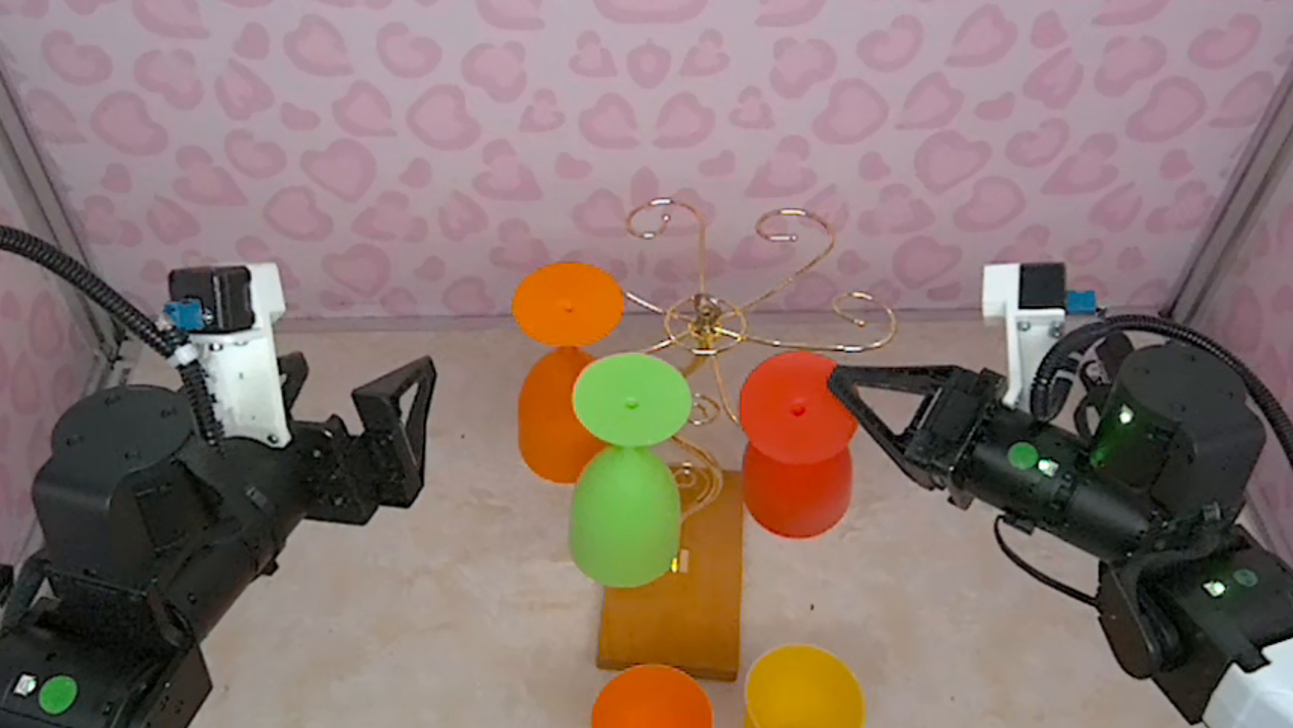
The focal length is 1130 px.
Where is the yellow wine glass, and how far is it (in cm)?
(802, 715), 83.5 cm
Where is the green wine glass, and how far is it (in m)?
(629, 501), 0.762 m
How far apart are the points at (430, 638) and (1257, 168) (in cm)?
90.6
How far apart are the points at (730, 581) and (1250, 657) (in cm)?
52.2
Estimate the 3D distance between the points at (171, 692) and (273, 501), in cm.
11.2
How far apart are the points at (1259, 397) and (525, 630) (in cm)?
59.5
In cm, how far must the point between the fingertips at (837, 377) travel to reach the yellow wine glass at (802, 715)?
27.8
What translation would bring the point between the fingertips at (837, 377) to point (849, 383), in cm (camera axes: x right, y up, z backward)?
0.6, -0.4, 0.8
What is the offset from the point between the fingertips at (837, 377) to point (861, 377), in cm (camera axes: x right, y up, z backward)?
1.2, 0.0, 1.1
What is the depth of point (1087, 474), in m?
0.607
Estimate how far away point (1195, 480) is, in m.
0.533
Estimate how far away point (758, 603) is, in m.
1.008
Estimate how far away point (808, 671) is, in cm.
79.3
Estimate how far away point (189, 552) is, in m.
0.490
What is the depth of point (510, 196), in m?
1.141
